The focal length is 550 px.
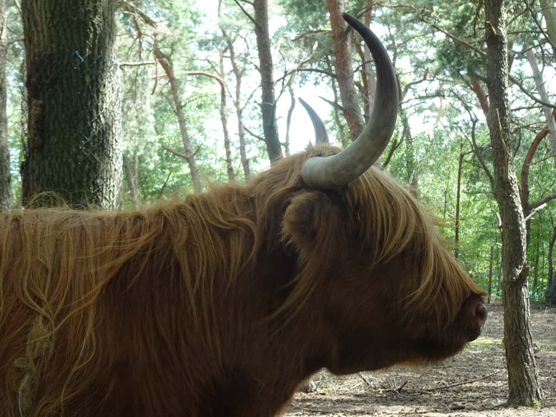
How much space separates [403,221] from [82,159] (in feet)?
8.56

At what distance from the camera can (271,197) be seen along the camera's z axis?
2406mm

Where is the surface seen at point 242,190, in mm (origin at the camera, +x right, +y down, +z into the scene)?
(-168, -86, 2580)

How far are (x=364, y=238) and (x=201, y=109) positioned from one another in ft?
130

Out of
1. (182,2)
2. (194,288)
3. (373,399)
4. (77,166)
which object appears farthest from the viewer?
(182,2)

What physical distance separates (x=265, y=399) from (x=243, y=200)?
871mm

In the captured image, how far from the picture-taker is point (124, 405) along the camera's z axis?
201cm

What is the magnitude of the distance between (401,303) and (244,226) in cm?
77

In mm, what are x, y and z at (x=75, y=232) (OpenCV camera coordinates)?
(-855, 100, 2305)

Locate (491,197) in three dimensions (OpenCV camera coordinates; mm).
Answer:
(10607, -526, 27062)

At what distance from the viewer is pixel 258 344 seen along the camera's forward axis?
226 cm

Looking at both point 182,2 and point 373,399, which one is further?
point 182,2

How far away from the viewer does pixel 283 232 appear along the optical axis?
86.4 inches

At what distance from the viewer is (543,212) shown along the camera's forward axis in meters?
25.9

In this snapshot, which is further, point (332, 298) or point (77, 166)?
point (77, 166)

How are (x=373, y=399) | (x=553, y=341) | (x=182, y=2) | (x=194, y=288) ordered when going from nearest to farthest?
(x=194, y=288) → (x=373, y=399) → (x=553, y=341) → (x=182, y=2)

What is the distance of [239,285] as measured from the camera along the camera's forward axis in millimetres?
2275

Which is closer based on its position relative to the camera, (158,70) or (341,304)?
(341,304)

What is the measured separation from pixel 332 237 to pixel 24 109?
3113 mm

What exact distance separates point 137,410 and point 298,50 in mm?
17643

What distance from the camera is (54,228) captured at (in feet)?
7.61

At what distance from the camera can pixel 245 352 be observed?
2.24m

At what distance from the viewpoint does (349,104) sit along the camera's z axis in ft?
35.7
